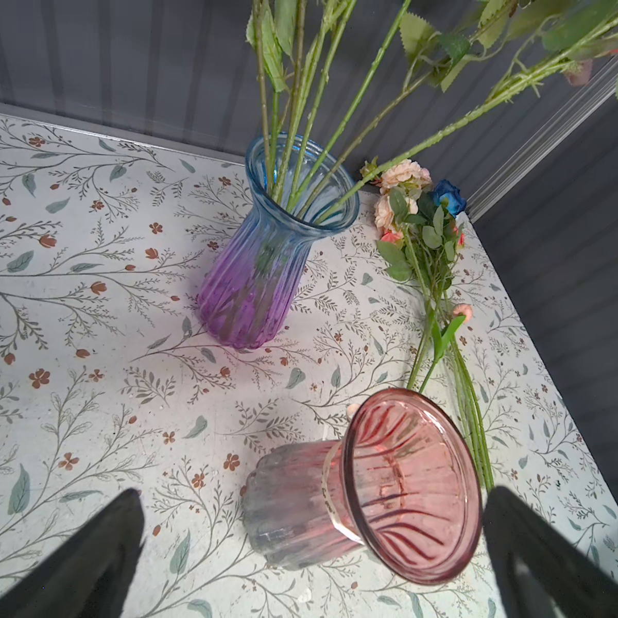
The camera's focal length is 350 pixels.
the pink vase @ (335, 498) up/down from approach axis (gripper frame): 9.4 centimetres down
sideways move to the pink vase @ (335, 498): 1.4 centimetres right
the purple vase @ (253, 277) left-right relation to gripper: Left
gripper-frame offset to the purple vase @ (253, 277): 5.4 centimetres left, then 3.5 centimetres down, then 24.6 centimetres forward
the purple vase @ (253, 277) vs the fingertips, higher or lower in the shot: Higher
